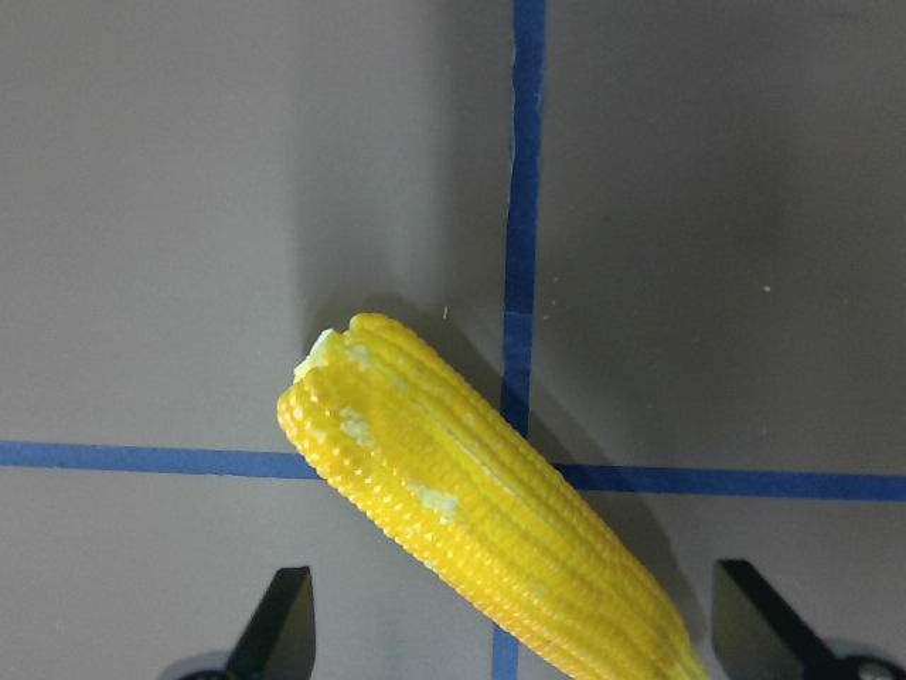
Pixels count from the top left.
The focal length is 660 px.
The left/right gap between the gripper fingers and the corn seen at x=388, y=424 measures 1.3 inches to the left.
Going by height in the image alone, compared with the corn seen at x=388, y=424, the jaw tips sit lower.
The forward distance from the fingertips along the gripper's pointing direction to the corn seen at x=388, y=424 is 1.1 inches.
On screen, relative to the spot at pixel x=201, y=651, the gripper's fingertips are higher.
